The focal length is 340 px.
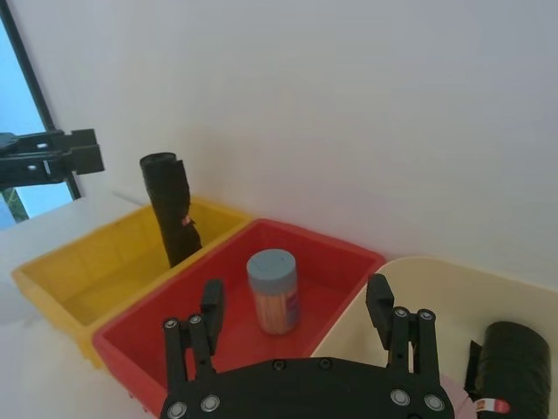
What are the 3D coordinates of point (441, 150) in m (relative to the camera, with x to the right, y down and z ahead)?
(0.151, -0.055, 0.319)

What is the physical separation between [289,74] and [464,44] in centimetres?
17.9

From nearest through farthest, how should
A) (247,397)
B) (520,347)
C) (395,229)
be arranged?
(247,397) → (520,347) → (395,229)

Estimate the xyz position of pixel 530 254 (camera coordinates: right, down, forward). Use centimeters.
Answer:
(22.6, 4.1, 30.7)

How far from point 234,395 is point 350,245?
12.50 inches

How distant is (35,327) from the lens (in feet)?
1.33

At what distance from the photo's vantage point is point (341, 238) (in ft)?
1.41

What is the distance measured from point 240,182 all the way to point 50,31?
450 mm

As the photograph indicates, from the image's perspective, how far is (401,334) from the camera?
13.9cm

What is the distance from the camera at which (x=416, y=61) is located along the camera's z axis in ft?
0.98

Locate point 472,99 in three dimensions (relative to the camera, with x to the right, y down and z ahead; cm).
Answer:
(16.1, -9.3, 28.5)

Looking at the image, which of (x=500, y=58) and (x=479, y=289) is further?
(x=479, y=289)

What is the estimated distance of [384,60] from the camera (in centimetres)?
31.6

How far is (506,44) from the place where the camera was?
0.837 ft

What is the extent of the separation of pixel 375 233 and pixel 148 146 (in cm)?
40.5

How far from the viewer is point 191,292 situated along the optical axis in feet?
1.23

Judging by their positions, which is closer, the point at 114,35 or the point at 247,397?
the point at 247,397

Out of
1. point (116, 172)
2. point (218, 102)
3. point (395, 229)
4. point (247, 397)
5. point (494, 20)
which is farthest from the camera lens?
point (116, 172)

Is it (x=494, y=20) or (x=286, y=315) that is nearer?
(x=494, y=20)

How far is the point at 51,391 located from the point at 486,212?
45.6 cm

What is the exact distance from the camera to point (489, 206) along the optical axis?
0.31m

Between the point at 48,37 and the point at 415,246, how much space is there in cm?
70.0

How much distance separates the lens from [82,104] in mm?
641
